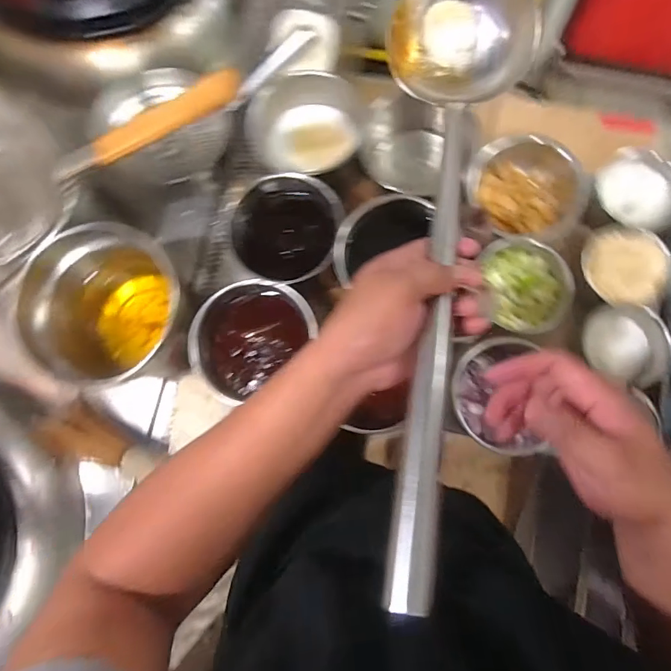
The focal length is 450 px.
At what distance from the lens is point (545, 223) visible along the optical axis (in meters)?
0.713

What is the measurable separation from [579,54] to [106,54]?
4.736 ft

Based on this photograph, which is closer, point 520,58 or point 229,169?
point 520,58

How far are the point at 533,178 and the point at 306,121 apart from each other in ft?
1.246

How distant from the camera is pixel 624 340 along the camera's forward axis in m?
0.657

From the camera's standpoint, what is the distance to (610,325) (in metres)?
0.665

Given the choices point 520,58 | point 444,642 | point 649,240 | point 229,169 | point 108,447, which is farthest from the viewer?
point 229,169

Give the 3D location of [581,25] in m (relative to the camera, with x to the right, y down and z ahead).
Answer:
(0.827, -1.039, 1.462)

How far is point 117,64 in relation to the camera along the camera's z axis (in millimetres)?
906

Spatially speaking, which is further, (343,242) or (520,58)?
(343,242)

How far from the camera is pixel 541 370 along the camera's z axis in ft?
1.079

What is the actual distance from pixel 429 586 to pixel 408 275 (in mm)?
199

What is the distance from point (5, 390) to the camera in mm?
849

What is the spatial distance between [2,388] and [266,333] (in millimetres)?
540

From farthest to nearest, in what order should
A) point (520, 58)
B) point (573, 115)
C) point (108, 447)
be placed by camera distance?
1. point (573, 115)
2. point (108, 447)
3. point (520, 58)

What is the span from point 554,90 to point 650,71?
0.963 feet

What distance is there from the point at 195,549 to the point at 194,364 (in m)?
0.367

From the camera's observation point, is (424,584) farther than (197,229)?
No

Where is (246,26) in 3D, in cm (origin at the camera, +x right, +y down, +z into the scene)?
(-18.5, -65.5, 97.0)

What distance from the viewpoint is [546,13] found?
4.076ft

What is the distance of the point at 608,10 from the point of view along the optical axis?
4.583ft

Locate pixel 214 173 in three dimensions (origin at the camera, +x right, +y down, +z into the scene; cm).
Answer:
(-22.7, -30.9, 87.7)

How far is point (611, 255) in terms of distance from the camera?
0.647 m
